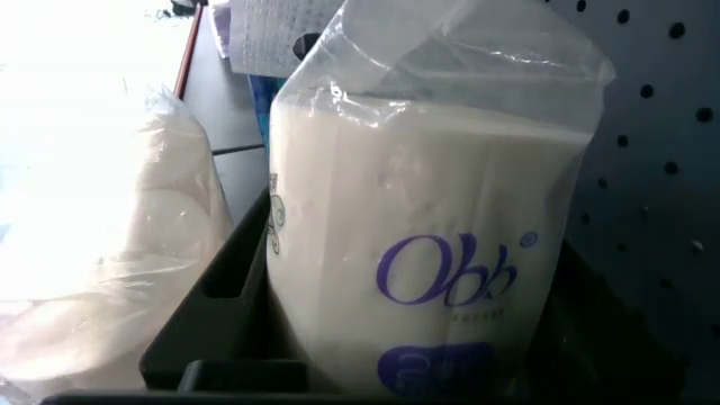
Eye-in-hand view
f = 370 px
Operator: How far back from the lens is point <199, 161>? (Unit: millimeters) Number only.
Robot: 184
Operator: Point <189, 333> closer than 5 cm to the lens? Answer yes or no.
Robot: no
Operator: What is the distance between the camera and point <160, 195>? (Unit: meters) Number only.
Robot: 0.16
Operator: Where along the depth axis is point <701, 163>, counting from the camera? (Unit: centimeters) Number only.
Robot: 16
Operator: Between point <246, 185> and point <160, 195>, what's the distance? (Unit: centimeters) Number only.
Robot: 27
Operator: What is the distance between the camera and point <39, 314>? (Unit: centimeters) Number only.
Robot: 11
